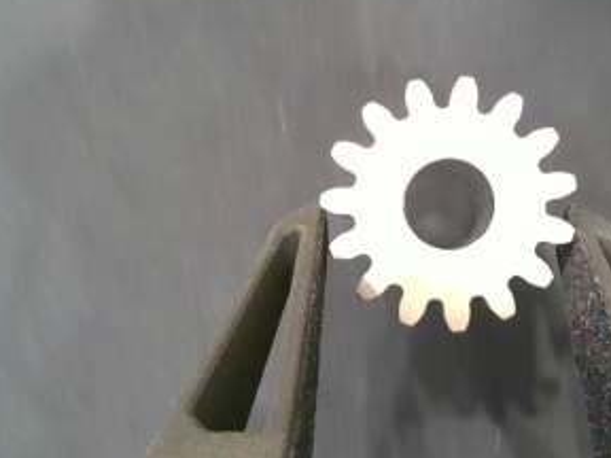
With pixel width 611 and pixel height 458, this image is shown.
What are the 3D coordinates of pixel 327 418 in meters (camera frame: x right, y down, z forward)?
(0.006, 0.048, 0.172)

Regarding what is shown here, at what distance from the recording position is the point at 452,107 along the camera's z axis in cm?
10.8

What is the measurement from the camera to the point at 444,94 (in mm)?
171

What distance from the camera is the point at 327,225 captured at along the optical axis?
114 mm

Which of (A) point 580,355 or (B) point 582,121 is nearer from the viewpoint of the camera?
(A) point 580,355

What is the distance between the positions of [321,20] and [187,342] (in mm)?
87

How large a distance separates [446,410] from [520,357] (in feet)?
0.075

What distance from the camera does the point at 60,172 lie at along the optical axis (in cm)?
18.0

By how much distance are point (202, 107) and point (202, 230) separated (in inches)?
1.21

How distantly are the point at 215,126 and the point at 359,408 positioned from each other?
0.079 metres

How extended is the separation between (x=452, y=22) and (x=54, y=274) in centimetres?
11.8

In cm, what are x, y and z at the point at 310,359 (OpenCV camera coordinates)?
(0.1, 1.7, 9.2)

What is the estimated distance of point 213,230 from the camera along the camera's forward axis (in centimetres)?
17.6

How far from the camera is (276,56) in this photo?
176 millimetres

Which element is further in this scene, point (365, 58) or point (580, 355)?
point (365, 58)

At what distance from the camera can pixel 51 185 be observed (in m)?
0.180

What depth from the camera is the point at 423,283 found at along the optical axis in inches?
4.16

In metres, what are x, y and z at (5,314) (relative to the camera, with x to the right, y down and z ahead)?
(-0.074, 0.022, 0.180)

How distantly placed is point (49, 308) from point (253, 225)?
0.181 feet

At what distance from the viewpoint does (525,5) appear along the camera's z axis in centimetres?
17.0

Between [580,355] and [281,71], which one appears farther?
[281,71]
